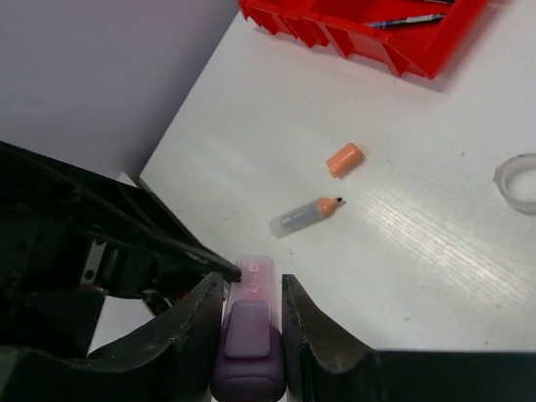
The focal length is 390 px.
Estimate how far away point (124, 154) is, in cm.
74.5
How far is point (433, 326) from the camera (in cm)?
37.0
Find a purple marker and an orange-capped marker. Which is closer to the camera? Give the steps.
Purple marker: pixel (248, 373), depth ≈ 10.8 cm
Orange-capped marker: pixel (348, 156), depth ≈ 45.7 cm
Depths: 10.8 < 45.7
Answer: purple marker
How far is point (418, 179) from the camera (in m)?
0.41
